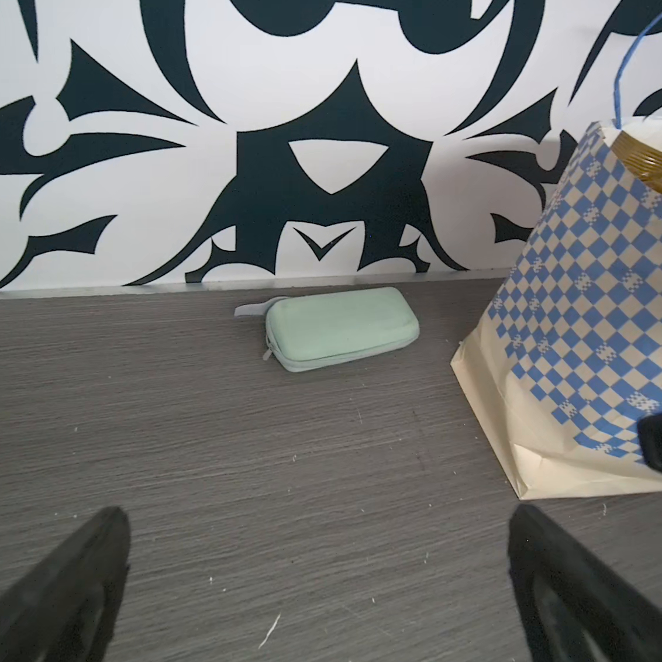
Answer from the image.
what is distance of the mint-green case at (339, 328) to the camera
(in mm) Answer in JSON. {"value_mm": 438}
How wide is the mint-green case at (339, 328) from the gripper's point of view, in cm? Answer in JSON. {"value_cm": 7.9}
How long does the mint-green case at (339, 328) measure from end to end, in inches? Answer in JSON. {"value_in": 7.0}
